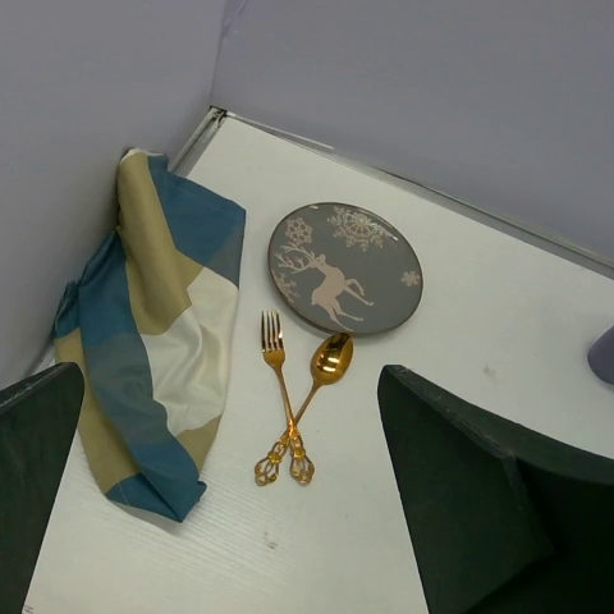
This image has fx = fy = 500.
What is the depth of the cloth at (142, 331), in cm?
58.0
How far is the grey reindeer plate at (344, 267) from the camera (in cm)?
68.6
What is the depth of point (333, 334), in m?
0.623
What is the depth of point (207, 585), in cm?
46.6
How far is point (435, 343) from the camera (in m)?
0.645
